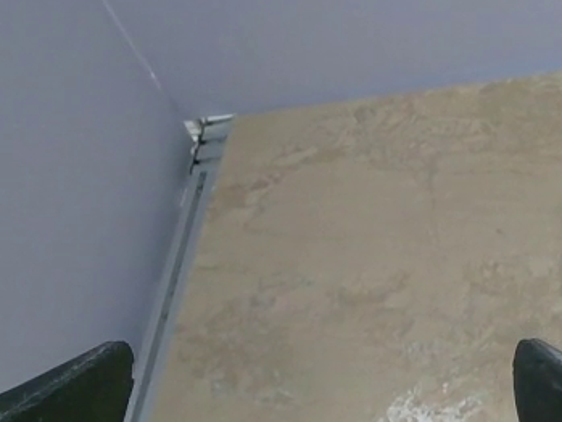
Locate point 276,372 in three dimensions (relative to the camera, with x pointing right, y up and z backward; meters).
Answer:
(-0.003, -0.127, -0.490)

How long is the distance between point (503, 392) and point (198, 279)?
11.35 inches

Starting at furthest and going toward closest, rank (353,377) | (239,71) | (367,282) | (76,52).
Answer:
(239,71), (76,52), (367,282), (353,377)

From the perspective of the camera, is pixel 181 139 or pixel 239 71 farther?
pixel 181 139

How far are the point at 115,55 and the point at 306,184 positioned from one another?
0.726ft

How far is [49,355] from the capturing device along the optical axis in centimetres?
49.8

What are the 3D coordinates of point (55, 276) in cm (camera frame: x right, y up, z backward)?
(-17.7, -5.3, -51.8)

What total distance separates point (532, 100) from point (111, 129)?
395 mm

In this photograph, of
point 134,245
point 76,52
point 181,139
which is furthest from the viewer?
point 181,139

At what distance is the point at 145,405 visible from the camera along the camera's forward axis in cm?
52.2

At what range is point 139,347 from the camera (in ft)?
1.97

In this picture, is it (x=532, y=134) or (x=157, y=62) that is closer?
(x=532, y=134)

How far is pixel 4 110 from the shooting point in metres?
0.49

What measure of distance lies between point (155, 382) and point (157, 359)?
0.077ft

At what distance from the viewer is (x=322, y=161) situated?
0.62 meters

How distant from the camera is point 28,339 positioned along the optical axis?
0.48m

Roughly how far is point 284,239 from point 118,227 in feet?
0.51

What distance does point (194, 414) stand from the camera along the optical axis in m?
0.49

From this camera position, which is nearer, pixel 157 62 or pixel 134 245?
pixel 134 245

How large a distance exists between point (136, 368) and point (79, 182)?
168mm

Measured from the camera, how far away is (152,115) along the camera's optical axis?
2.216 ft

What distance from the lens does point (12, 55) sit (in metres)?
0.51

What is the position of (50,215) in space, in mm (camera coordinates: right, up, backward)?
(-181, -4, -522)
